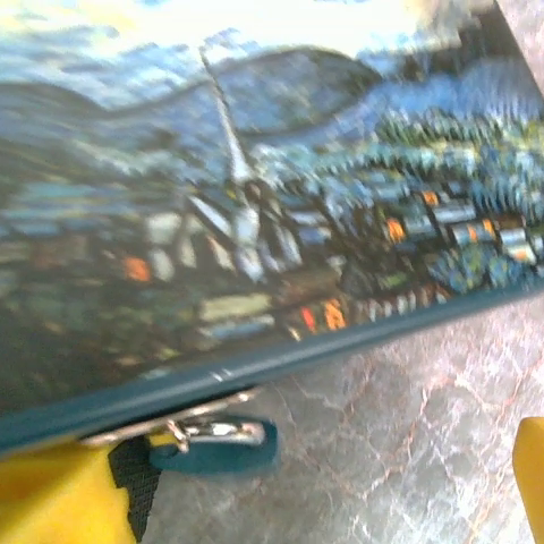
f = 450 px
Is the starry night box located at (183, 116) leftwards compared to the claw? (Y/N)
Y
